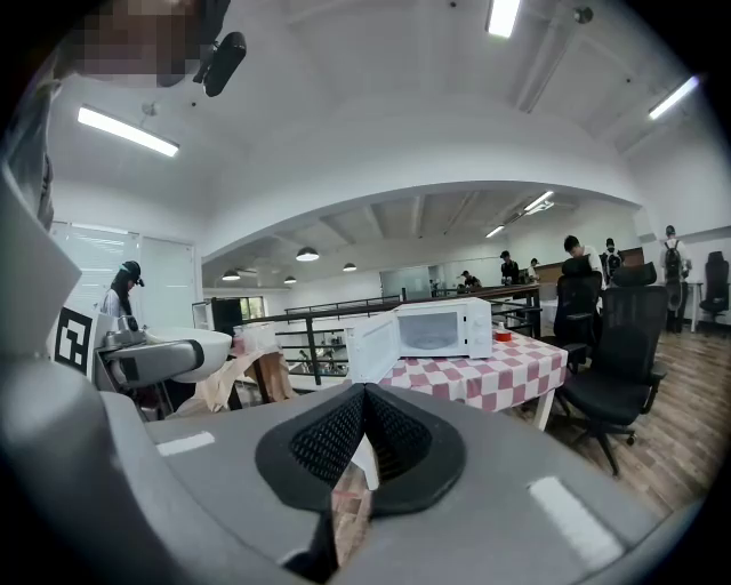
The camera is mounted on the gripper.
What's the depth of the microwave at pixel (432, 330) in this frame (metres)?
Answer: 1.00 m or so.
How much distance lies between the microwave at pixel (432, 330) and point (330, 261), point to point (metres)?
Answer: About 6.22 m.
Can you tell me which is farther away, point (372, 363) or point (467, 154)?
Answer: My answer is point (467, 154).
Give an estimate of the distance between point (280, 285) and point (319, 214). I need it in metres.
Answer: Around 4.93 m.
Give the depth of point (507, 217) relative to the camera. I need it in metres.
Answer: The camera is 4.38 m from point (507, 217).
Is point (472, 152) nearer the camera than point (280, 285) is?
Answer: Yes.
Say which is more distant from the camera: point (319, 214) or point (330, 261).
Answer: That's point (330, 261).
